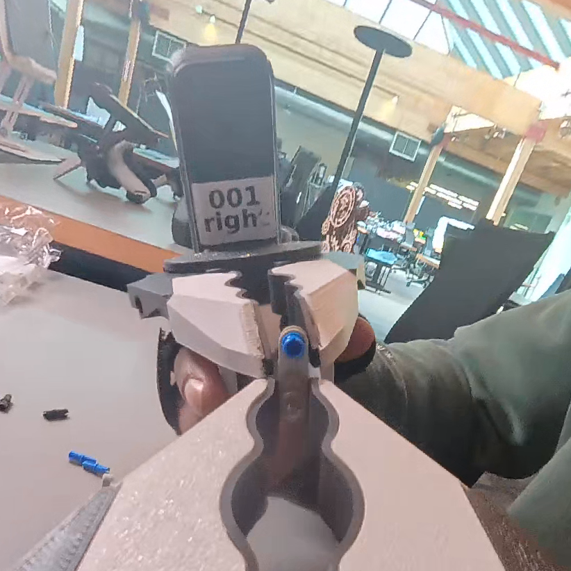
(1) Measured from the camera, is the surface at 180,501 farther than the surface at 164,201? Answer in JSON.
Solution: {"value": false}
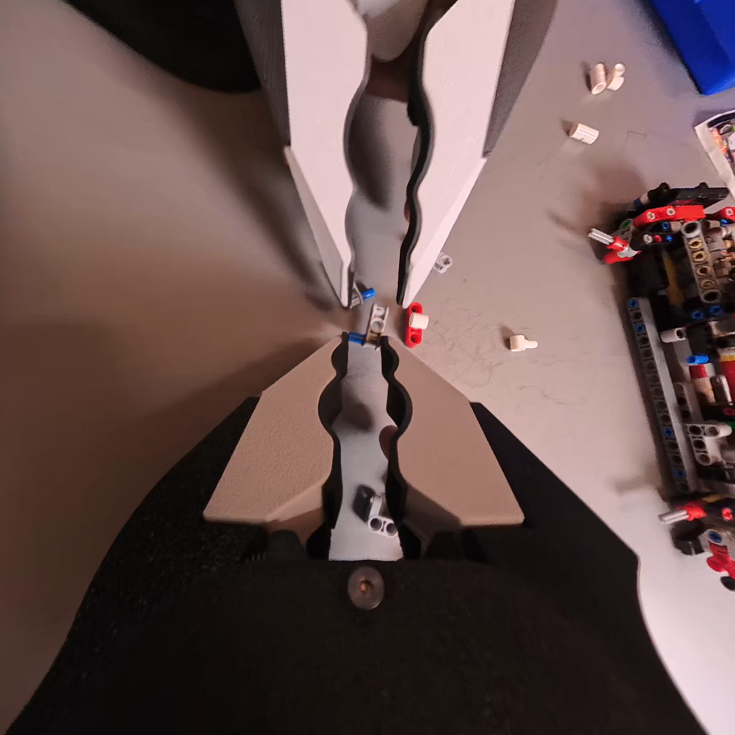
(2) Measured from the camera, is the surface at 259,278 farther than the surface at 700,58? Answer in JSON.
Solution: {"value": false}
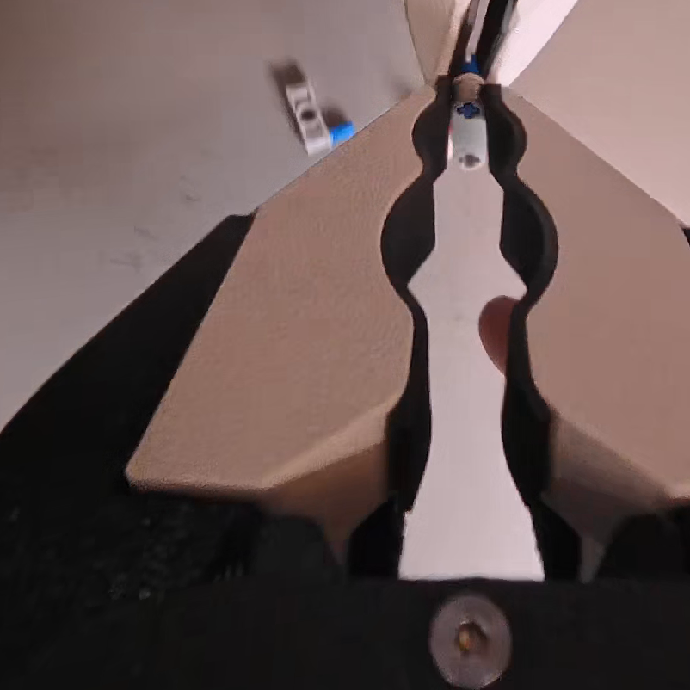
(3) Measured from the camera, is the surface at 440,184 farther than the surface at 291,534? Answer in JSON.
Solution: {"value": true}
